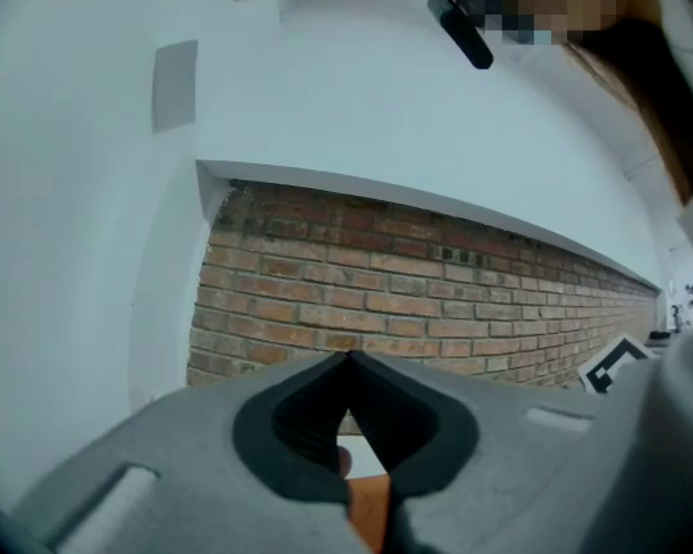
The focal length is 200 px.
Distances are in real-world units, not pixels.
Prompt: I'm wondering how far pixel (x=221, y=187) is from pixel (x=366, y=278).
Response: 20.6 in

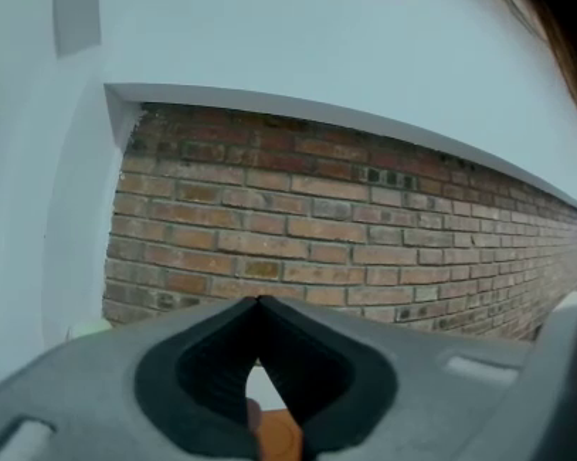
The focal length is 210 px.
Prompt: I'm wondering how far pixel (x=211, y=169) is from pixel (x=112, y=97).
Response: 13.1 in

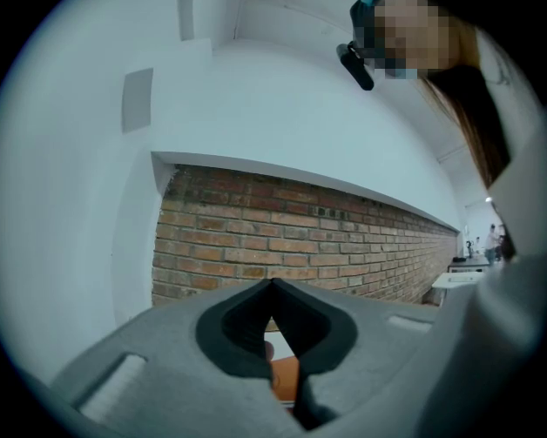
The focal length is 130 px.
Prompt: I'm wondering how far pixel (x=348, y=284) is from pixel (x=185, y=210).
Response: 33.6 in

